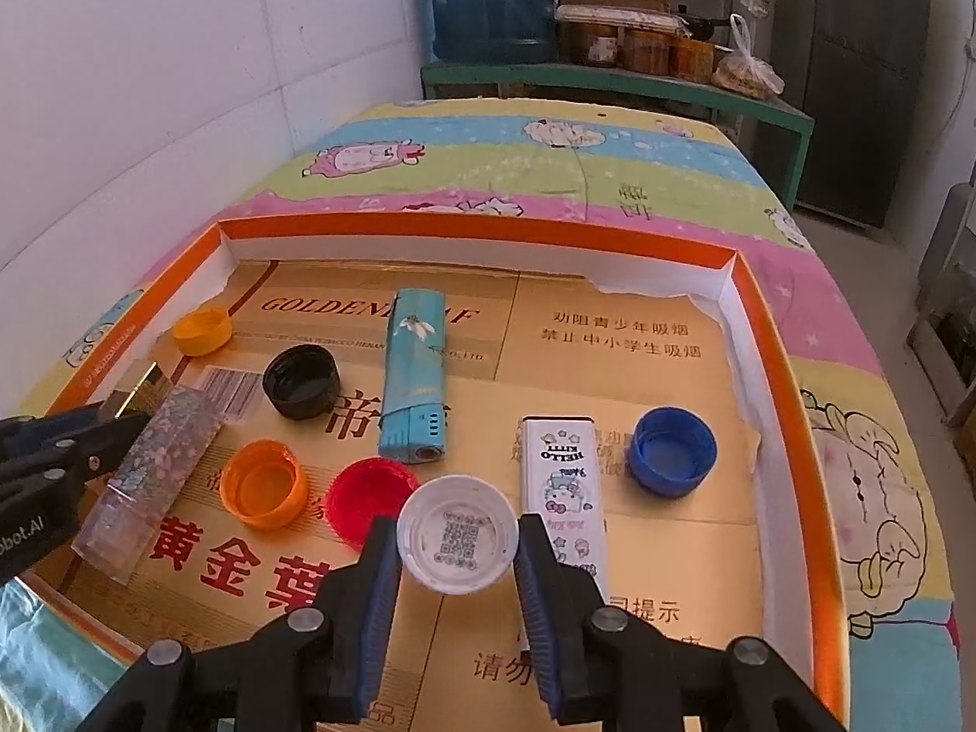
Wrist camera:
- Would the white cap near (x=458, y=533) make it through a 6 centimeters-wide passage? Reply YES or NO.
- YES
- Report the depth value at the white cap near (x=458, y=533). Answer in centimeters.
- Roughly 11.9 centimeters
